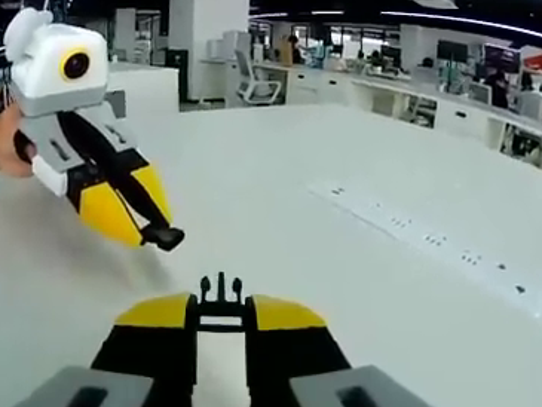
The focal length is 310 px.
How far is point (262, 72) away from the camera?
133.24 inches

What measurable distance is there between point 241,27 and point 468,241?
507.0 cm

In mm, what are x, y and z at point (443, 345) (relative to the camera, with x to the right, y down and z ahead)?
(110, 91, 160)

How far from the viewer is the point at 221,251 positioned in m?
0.234

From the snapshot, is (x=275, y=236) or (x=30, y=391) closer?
(x=30, y=391)

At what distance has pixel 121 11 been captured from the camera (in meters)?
4.351

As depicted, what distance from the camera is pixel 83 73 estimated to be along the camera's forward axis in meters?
0.193

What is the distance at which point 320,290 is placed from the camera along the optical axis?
0.675 ft

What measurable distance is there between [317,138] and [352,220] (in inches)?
11.37

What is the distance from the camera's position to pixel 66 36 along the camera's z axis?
166 millimetres

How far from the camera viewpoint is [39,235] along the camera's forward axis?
0.210 metres

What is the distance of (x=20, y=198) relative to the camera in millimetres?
254

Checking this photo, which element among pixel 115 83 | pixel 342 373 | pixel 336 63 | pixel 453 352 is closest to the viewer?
pixel 342 373

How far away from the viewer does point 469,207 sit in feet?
1.111

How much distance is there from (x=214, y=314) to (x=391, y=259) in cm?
17.0

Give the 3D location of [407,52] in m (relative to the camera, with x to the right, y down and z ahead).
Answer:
(2.374, -2.367, 4.403)

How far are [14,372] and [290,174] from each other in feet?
1.133

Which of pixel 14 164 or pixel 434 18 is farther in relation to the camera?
pixel 434 18

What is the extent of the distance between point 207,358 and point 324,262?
0.387 ft

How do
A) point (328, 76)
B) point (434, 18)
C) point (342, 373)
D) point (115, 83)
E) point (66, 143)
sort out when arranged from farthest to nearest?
point (434, 18), point (328, 76), point (115, 83), point (66, 143), point (342, 373)

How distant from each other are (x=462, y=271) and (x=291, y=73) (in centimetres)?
301.1

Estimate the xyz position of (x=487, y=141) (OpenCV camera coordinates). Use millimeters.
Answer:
(1422, -326, 1635)

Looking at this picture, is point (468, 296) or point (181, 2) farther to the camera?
point (181, 2)
